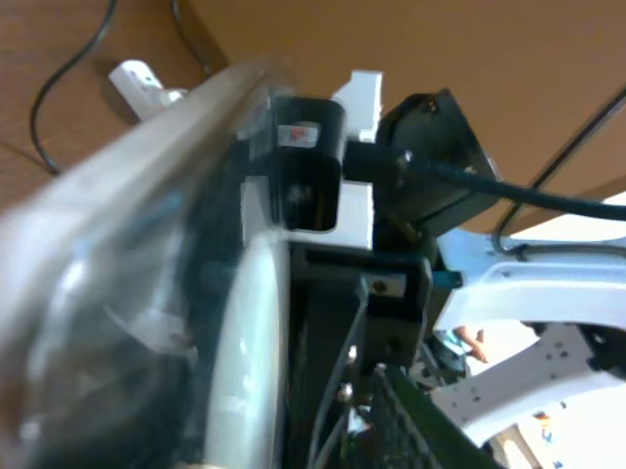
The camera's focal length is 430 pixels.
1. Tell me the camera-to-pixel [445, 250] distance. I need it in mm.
285 mm
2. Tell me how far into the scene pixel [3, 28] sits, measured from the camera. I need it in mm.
418 mm
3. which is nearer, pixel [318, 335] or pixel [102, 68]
Pixel [318, 335]
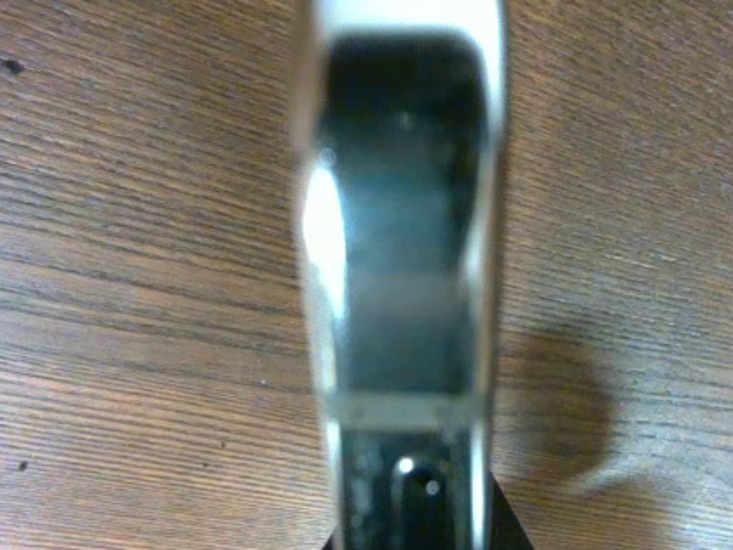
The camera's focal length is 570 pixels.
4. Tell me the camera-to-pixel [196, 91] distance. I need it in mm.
128 mm
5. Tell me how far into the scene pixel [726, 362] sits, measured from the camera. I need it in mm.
164 mm
